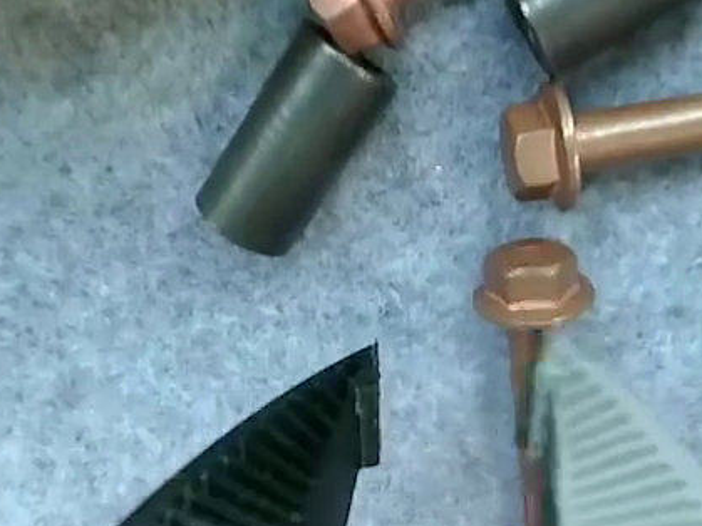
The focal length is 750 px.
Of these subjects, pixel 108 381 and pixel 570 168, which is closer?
pixel 570 168

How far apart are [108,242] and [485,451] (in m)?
0.081

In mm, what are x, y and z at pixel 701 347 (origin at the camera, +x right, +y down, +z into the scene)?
(65, 16, 135)

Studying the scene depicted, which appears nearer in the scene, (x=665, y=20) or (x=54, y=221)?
(x=665, y=20)

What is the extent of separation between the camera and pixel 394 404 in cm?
14.4

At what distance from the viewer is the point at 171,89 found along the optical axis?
0.129 m

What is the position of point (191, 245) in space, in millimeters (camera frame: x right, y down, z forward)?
(-28, -3, 138)

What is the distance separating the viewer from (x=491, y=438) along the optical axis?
14.5 centimetres

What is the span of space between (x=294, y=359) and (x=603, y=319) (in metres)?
0.058

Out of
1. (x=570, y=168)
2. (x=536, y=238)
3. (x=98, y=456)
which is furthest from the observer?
(x=98, y=456)

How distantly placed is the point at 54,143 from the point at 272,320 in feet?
0.158

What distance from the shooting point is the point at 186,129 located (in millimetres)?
131

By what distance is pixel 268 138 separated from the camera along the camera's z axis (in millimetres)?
116

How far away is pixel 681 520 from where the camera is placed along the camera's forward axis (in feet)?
0.272

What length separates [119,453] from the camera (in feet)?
0.506

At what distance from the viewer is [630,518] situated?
0.275 feet

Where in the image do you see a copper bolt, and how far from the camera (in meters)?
(535, 290), 0.122 meters
